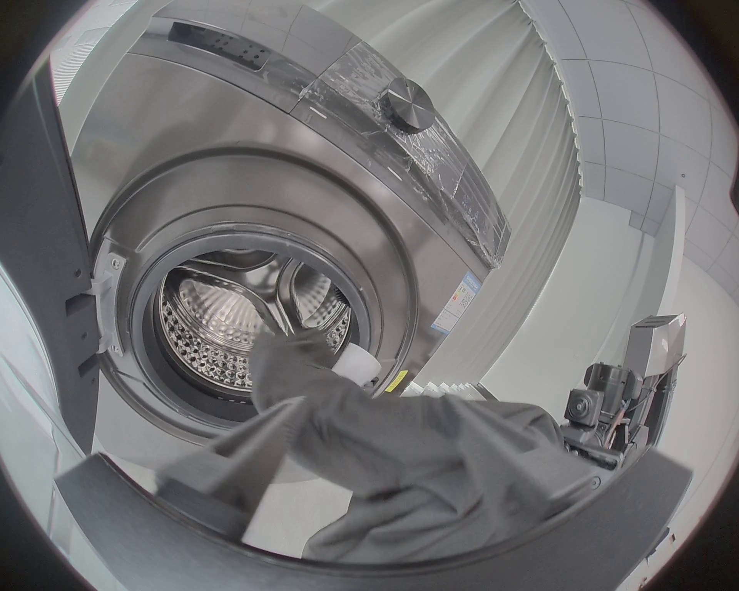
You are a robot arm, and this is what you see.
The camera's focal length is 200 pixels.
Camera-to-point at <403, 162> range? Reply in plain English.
Along the camera's viewing axis, the point at <403, 162> is 17.6 centimetres out.
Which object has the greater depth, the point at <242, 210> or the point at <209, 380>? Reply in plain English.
For the point at <242, 210> versus the point at <209, 380>, the deeper object is the point at <209, 380>.
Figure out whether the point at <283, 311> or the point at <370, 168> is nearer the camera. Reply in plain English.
Weighing the point at <370, 168> against the point at <283, 311> for camera distance, the nearer is the point at <370, 168>.
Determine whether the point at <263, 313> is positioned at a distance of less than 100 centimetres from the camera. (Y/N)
Y.
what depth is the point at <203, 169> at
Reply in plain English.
The depth of the point at <203, 169> is 11.9 centimetres.
